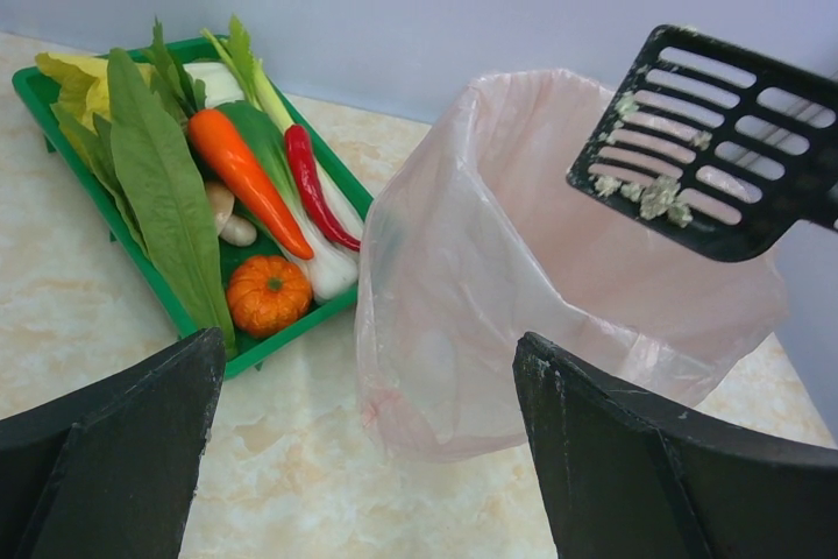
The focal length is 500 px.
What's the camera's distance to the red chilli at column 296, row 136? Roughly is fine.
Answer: Somewhere near 51 centimetres.
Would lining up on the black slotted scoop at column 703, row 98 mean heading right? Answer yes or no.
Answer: yes
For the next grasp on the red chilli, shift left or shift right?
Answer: I'd say left.
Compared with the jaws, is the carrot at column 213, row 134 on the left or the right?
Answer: Left.
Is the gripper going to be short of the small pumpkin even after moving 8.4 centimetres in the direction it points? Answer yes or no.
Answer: yes
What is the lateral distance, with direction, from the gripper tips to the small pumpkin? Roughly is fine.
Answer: Around 9 centimetres left.
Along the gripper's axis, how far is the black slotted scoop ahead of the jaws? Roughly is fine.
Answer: Looks like 16 centimetres.
